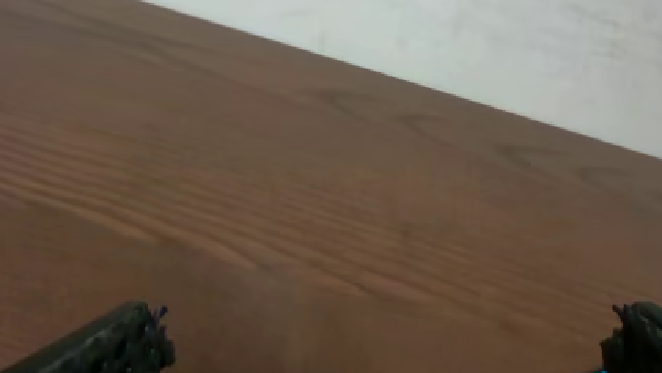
The distance from the surface at 283,194 to the surface at 477,235 is 156 mm.
The estimated depth of the surface at 343,18 from the camera is 575 mm.
In camera coordinates, the surface at 315,172 has a depth of 420 mm.
Looking through the camera, the surface at 242,68 is about 533 mm away.
